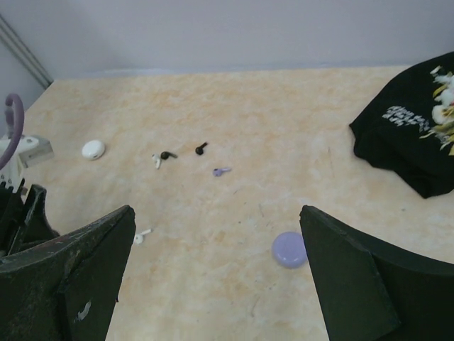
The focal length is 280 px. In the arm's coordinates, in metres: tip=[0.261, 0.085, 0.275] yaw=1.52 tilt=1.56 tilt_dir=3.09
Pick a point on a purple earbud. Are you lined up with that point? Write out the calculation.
Purple earbud: at (218, 172)
Going straight down, the gripper lands at: (266, 319)
Error right in the picture ≈ -0.062 m
Error up in the picture ≈ 0.239 m
Picture right, in the arm's axes = (cos(yaw), sin(yaw)) = (cos(1.52), sin(1.52)) = (0.051, 0.999)
Picture up, in the arm's axes = (-sin(yaw), cos(yaw)) = (-0.999, 0.051)
Move = error right × picture right + error up × picture up = -0.062 × (0.051, 0.999) + 0.239 × (-0.999, 0.051) = (-0.242, -0.050) m
New position = tip + move = (0.261, 0.085) + (-0.242, -0.050) = (0.019, 0.035) m
Length of the move = √((-0.242)² + (-0.050)²) = 0.247 m
Lined up (within 0.02 m)? 0.247 ≥ 0.02, so no
